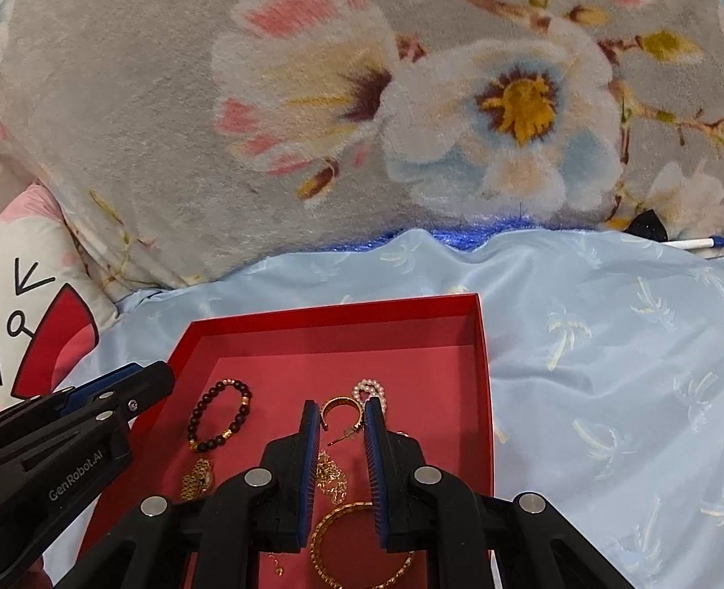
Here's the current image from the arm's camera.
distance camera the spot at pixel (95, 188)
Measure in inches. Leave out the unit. 12.8
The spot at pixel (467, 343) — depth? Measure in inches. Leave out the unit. 9.5
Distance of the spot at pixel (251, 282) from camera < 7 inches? No.
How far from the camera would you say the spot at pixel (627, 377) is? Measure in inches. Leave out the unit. 7.0
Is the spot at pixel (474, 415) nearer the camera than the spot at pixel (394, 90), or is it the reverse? spot at pixel (474, 415)
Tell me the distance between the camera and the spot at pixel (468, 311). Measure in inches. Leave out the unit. 8.8
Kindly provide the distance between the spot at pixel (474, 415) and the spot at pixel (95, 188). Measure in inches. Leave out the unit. 19.0
